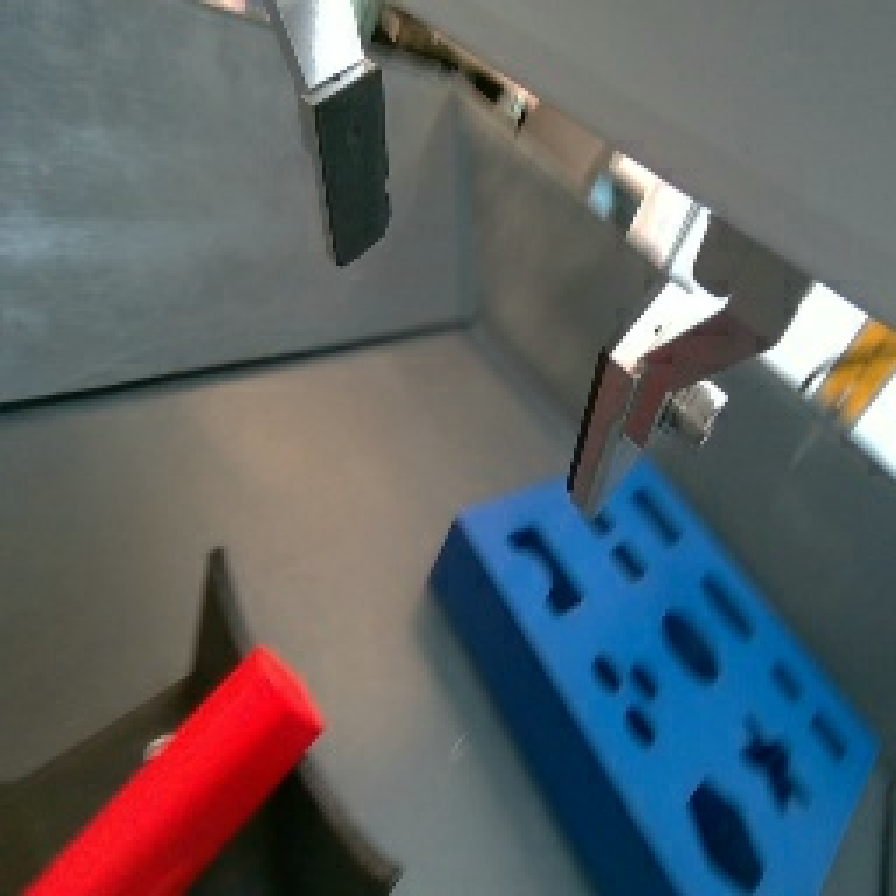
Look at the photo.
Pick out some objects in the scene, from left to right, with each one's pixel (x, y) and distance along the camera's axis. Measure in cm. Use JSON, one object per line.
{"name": "red cylinder", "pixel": [173, 817], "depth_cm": 16.0}
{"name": "black plastic holder", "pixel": [302, 841], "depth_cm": 21.3}
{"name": "blue block with holes", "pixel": [677, 729], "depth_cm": 30.9}

